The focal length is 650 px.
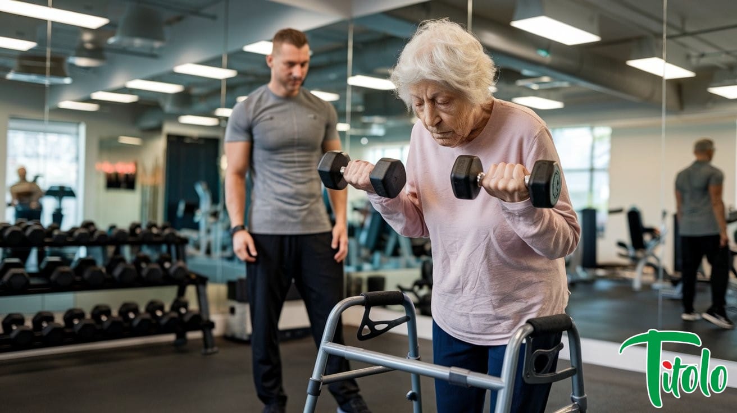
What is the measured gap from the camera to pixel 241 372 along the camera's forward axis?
11.0ft

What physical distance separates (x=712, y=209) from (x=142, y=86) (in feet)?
11.3

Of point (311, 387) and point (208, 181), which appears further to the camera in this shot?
point (208, 181)

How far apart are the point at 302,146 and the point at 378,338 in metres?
2.19

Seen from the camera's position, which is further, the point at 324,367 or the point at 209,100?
the point at 209,100

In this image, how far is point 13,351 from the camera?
10.6 ft

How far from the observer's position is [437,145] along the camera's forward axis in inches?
52.8

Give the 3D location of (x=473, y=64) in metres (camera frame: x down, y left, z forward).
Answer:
(-0.26, -0.19, 1.17)

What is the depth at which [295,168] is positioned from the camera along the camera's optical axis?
7.93ft

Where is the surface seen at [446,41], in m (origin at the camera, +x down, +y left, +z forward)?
(-0.30, -0.14, 1.17)

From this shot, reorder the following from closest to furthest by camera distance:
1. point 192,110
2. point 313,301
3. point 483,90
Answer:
point 483,90, point 313,301, point 192,110

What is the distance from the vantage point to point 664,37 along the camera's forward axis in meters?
3.50

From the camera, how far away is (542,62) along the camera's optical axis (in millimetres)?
3928

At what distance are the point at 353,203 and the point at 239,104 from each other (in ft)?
9.56

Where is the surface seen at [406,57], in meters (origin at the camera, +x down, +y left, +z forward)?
(-0.28, -0.07, 1.22)

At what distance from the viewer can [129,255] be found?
412 centimetres

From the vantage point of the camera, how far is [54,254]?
3736 millimetres

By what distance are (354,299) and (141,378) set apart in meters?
2.21

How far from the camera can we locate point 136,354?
3754mm

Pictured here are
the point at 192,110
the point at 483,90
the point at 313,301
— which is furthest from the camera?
the point at 192,110

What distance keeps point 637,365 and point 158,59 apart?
3429 millimetres

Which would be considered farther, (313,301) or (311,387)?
(313,301)

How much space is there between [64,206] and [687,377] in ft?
11.5
